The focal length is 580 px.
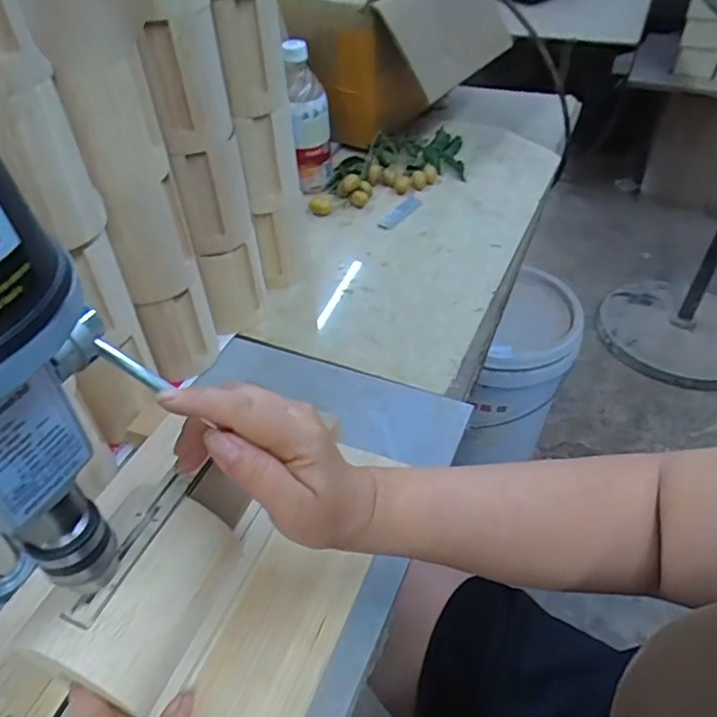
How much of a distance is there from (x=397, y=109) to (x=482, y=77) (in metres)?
0.295

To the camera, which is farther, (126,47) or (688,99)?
(688,99)

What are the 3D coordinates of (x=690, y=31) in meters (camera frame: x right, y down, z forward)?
(1.087, -1.072, 1.910)

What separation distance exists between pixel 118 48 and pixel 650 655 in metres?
0.465

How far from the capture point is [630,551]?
0.321 metres

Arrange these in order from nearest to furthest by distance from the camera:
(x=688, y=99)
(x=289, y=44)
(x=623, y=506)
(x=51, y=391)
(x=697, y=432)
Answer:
(x=51, y=391) < (x=623, y=506) < (x=289, y=44) < (x=697, y=432) < (x=688, y=99)

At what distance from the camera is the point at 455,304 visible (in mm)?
628

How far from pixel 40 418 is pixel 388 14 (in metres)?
0.942

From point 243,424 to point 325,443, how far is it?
0.152 feet

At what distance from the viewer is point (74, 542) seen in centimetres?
26.1

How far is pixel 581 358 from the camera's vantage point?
1476 millimetres

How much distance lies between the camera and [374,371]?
22.40 inches

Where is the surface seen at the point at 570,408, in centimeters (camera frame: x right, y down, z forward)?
(51.3, 12.1, 140.7)

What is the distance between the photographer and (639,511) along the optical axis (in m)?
0.321

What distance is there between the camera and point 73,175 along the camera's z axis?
1.228 ft

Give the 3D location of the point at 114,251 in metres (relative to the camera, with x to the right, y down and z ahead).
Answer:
(-0.189, -0.083, 0.451)

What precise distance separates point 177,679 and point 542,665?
264 millimetres

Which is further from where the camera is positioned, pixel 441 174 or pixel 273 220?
pixel 441 174

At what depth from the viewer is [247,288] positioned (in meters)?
0.593

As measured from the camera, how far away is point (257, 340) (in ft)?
1.993

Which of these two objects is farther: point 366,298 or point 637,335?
point 637,335

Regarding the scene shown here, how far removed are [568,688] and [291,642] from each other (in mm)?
215

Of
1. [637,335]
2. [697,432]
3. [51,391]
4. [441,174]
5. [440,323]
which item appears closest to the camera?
[51,391]
